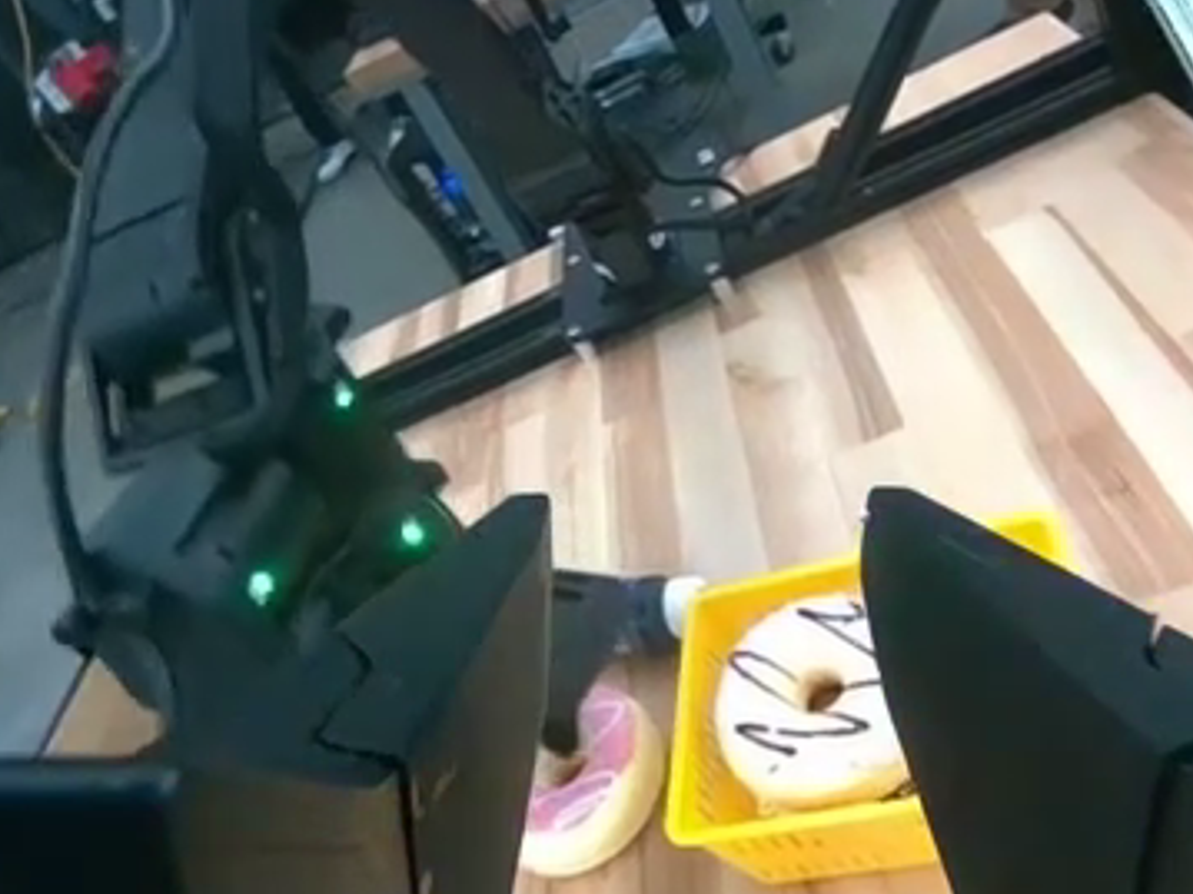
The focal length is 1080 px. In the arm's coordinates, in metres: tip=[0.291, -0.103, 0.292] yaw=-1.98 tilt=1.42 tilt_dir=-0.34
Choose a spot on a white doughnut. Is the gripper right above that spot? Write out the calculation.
White doughnut: pixel (815, 689)
Spot straight below the gripper: below the picture
Gap right in the picture ≈ -0.048 m
Gap up in the picture ≈ 0.195 m
Picture right, in the arm's axes = (cos(yaw), sin(yaw)) = (cos(-1.98), sin(-1.98)) = (-0.398, -0.917)
Picture up, in the arm's axes = (-sin(yaw), cos(yaw)) = (0.917, -0.398)
Move = gap right × picture right + gap up × picture up = -0.048 × (-0.398, -0.917) + 0.195 × (0.917, -0.398) = (0.198, -0.034) m
Goal = tip + move = (0.291, -0.103) + (0.198, -0.034) = (0.489, -0.137) m
Length of the move = √(0.198² + (-0.034)²) = 0.201 m
Lined up (within 0.02 m)? 0.201 ≥ 0.02, so no
